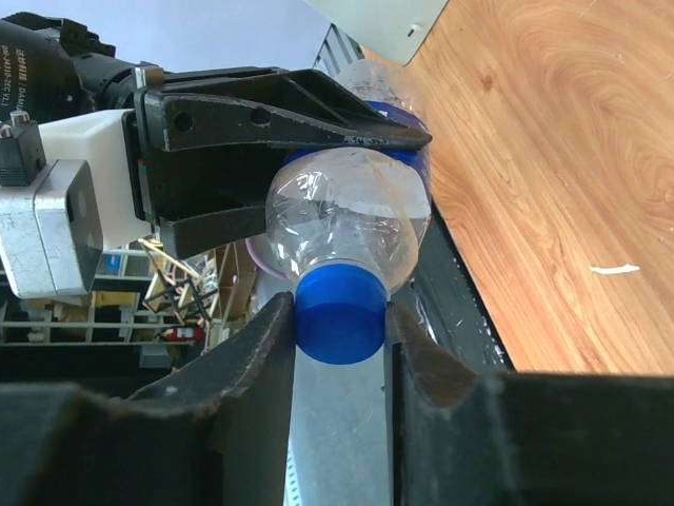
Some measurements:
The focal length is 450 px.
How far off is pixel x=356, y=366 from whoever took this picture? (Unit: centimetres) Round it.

around 57 centimetres

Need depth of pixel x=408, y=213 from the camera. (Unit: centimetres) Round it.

around 18 centimetres

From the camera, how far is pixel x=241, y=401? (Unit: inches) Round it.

around 3 inches

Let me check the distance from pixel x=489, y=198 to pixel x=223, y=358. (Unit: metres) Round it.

around 0.35 metres

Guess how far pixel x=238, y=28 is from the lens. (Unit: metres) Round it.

around 0.70 metres

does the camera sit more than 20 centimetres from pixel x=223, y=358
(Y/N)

N

